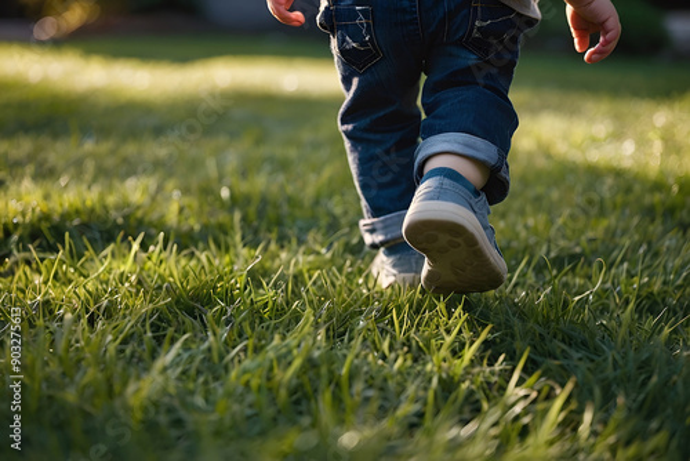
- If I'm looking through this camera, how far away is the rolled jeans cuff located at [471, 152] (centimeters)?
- 90.8 centimeters
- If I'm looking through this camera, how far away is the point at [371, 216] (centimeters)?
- 106.7 centimeters
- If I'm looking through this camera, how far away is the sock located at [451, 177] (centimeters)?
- 89.5 centimeters
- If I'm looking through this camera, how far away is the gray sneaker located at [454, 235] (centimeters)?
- 83.8 centimeters
